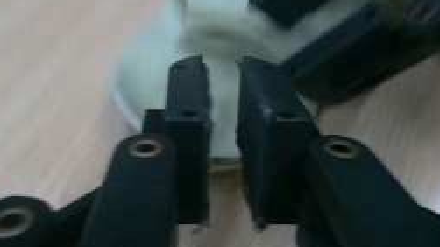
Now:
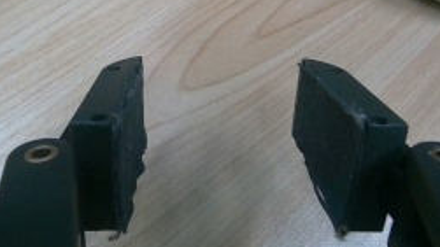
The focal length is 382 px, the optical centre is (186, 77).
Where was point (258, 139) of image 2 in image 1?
out of view
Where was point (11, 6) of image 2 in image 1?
out of view
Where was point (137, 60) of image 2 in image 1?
on the gripper
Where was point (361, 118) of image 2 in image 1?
on the gripper
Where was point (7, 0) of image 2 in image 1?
out of view
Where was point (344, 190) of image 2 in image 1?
on the gripper
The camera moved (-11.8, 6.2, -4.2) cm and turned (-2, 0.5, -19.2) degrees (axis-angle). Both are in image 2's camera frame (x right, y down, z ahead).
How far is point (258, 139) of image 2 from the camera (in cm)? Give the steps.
Same point in image 1: out of view, so can't triangulate
Depth ~ 12.4 cm
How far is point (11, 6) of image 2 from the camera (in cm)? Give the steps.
Same point in image 1: out of view, so can't triangulate
Depth ~ 14.5 cm
